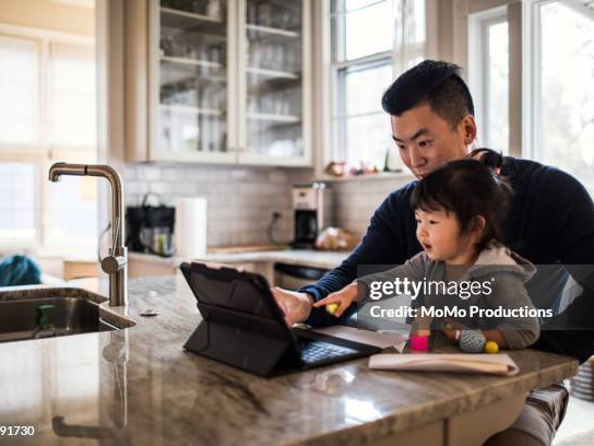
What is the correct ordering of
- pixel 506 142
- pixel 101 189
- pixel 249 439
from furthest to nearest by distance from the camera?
pixel 101 189 > pixel 506 142 > pixel 249 439

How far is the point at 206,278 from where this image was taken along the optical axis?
1090 mm

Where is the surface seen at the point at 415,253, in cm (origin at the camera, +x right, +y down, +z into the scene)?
(32, 8, 172)

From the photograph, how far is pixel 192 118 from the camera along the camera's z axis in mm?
4012

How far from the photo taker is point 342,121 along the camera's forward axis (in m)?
4.41

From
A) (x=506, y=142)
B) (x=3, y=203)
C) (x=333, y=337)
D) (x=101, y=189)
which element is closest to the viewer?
(x=333, y=337)

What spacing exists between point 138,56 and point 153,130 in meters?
0.45

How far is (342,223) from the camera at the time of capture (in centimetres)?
435

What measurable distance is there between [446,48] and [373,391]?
9.63 ft

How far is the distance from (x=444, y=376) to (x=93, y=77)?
20.6 feet

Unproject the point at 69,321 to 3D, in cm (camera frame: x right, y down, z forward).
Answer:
(-72, 31, 198)

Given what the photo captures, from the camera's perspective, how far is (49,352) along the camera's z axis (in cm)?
118

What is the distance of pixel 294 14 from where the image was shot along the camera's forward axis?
14.3ft

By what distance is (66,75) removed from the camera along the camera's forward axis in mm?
6371

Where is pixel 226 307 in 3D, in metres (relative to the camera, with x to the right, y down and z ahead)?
(-0.12, 0.15, 1.10)

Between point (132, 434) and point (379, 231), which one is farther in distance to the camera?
point (379, 231)

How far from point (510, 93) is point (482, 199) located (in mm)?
2089

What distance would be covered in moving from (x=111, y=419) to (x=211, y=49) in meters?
3.59

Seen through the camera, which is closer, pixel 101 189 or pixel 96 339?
pixel 96 339

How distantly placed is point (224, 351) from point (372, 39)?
3397 millimetres

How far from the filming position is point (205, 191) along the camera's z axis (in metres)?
4.32

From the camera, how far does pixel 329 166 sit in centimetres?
433

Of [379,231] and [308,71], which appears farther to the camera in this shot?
[308,71]
